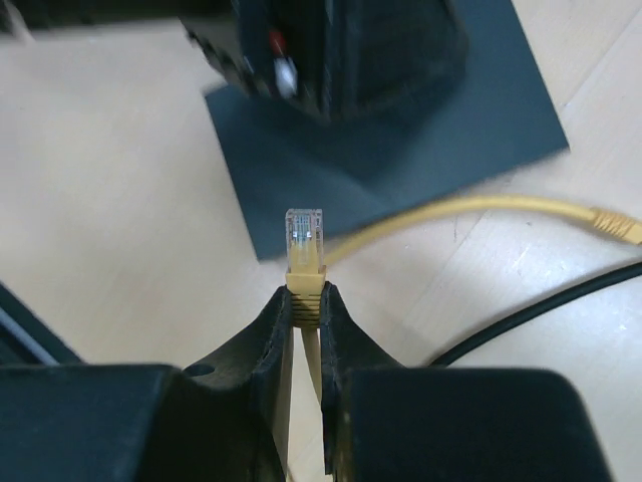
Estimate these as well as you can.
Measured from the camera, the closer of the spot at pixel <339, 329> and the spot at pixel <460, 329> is the spot at pixel <339, 329>.
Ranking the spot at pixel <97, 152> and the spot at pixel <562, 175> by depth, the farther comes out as the spot at pixel <97, 152>.
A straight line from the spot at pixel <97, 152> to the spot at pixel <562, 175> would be 27.7 centimeters long.
